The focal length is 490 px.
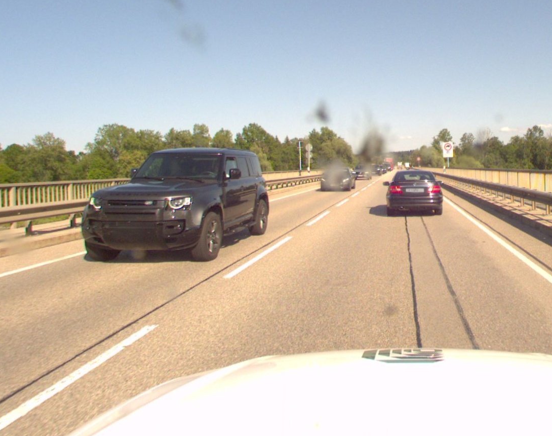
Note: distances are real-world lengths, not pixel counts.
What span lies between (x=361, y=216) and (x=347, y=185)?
48.6 feet

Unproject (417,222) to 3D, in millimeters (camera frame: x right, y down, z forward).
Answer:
(3800, 151, 12681)

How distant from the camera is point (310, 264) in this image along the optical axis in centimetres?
778

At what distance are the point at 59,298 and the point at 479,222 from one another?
932cm

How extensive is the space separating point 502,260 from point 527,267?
2.00 ft

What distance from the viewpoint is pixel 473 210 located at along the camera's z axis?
49.0ft

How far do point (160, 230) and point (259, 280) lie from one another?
89.3 inches

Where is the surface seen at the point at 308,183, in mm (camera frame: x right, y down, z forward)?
(2727, -2658, 38491)

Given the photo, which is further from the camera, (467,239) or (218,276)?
(467,239)

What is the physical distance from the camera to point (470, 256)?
25.2 feet

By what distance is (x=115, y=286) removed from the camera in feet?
23.5

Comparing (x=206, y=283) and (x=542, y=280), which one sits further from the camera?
(x=206, y=283)

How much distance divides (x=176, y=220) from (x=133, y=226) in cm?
61

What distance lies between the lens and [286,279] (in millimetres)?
6891

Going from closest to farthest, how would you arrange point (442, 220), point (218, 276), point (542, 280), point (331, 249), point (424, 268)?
point (542, 280), point (424, 268), point (218, 276), point (331, 249), point (442, 220)

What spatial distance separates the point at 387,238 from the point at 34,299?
19.9ft

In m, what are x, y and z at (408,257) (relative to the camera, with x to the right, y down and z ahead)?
(2.24, 0.67, 8.01)

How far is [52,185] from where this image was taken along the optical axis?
543 inches

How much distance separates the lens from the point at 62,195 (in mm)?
14208

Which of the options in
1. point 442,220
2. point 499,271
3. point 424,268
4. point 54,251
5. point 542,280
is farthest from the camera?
point 442,220

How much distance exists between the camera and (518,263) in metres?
6.86

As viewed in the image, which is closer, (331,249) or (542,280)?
(542,280)

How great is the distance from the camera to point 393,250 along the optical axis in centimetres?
856
